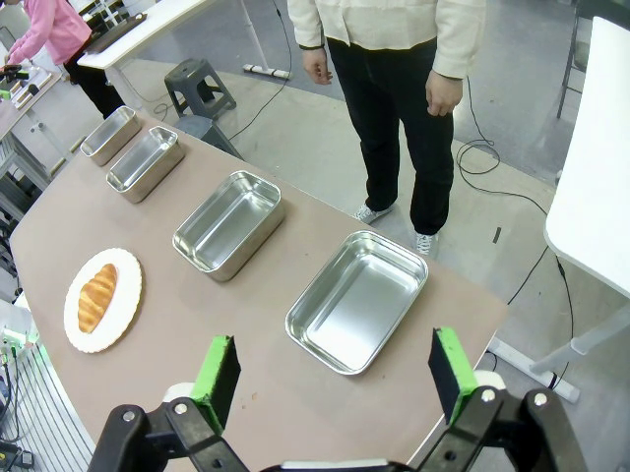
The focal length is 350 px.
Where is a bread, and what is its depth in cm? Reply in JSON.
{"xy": [96, 292], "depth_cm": 58.5}
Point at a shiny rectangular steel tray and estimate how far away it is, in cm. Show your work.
Location: (350, 309)
Edges: (320, 271), (395, 327)
Size in the image = √((395 − 320)² + (327 − 271)²) = 94 px
True size ≈ 13.2 cm
Distance from the camera = focal length × true size / size in the image = 350 × 13.2 / 94 = 49.1 cm
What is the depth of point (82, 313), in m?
0.571
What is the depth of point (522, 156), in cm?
164.2
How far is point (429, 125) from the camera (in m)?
0.935
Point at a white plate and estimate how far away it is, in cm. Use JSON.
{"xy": [121, 310], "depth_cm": 57.9}
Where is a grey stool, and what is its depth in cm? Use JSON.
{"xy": [187, 79], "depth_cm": 193.5}
